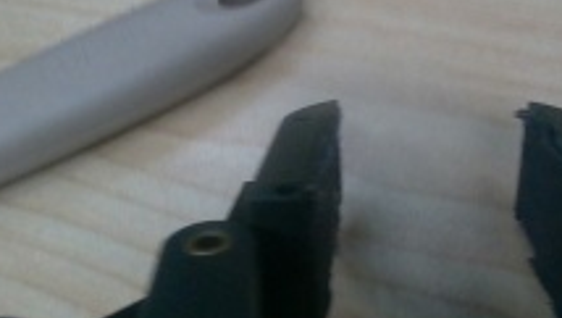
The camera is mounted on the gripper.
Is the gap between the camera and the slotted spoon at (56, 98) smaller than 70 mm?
no
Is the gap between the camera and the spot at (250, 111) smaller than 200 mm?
yes
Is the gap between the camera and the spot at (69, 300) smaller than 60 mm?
no
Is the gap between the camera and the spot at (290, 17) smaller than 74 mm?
no
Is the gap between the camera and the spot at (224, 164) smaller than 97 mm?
no
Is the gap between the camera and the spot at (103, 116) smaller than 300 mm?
yes
